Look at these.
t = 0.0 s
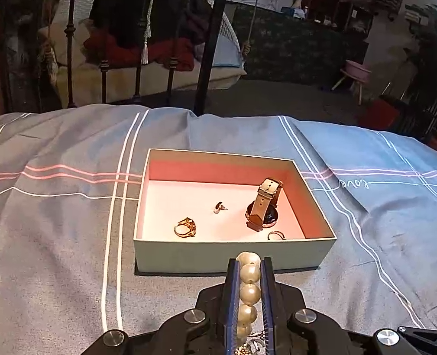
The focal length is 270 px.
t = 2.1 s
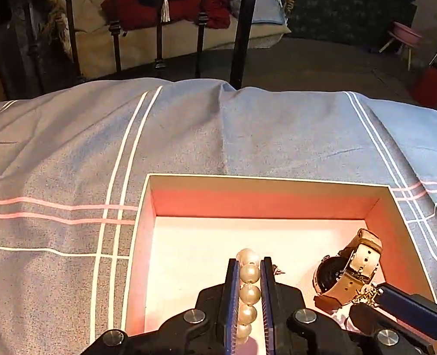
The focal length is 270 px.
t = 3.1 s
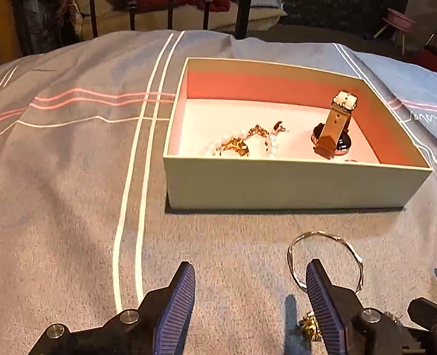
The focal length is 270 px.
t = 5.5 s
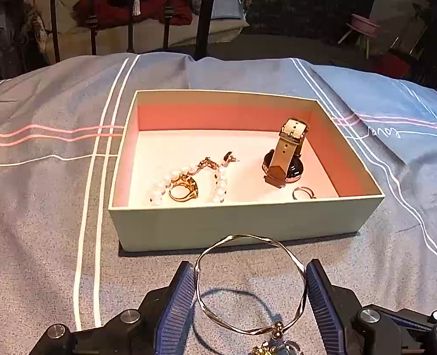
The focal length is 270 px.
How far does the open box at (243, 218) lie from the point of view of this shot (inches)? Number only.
6.5
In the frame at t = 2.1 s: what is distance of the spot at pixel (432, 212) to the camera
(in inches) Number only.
8.9
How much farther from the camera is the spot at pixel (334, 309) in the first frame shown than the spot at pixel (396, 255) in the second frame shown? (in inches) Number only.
2.1
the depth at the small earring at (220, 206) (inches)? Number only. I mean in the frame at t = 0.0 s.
12.8
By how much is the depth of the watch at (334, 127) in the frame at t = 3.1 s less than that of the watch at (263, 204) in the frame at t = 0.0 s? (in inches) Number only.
3.2
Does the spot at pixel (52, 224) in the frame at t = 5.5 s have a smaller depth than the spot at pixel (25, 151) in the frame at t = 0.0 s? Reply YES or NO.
YES
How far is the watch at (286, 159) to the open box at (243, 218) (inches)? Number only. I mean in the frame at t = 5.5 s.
3.2
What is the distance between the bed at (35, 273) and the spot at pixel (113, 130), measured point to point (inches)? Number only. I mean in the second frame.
6.4
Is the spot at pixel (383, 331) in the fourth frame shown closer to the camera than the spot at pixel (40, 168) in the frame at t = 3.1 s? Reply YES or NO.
YES
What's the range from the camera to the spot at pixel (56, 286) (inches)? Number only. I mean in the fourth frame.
5.5
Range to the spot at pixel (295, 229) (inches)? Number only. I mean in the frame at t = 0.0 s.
12.5
